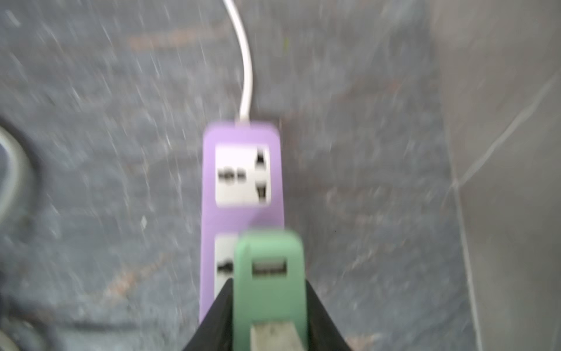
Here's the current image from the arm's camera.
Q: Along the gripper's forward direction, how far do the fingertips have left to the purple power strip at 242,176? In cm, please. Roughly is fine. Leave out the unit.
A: 4
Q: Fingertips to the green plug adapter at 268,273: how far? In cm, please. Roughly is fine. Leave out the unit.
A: 3
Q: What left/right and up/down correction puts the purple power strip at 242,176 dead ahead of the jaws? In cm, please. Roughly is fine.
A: 2 to the left; 3 up
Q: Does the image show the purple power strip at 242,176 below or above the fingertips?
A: above
